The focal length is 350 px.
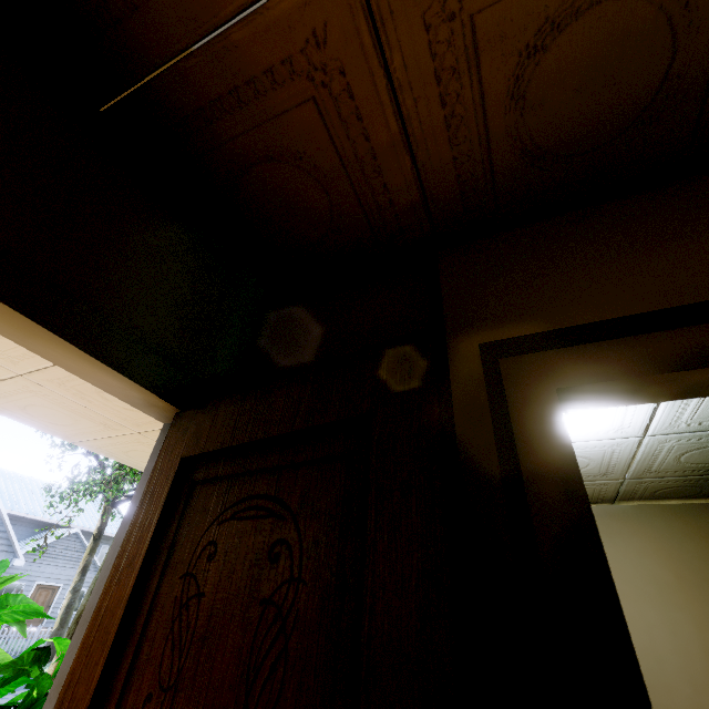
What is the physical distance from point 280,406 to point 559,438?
2.26 ft

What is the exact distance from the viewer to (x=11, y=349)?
226 centimetres

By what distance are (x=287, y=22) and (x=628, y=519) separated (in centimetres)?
502

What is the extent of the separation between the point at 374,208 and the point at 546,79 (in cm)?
60

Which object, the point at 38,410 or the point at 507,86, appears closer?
the point at 507,86

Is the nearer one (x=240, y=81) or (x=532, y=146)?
(x=240, y=81)

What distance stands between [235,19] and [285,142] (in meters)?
0.30

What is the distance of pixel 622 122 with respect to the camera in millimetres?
1030

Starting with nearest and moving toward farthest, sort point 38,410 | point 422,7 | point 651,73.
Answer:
point 422,7 < point 651,73 < point 38,410

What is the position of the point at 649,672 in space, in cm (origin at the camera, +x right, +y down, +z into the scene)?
(264, 284, 316)

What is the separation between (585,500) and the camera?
769mm

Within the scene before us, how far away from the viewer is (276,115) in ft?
3.55

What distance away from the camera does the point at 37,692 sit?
2.98 meters

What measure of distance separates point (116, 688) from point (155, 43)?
5.12 feet

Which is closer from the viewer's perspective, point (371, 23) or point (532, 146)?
point (371, 23)

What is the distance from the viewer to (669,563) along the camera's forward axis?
3.51m

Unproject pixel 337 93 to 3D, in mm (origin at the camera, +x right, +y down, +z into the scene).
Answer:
(-50, -754, 1024)

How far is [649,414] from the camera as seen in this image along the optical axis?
2.33 metres

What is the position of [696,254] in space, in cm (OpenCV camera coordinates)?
(92, -27, 96)

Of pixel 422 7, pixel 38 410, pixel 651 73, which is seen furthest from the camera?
pixel 38 410

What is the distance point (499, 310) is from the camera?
111 centimetres

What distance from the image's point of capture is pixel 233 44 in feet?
3.13

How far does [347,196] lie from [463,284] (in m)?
0.52
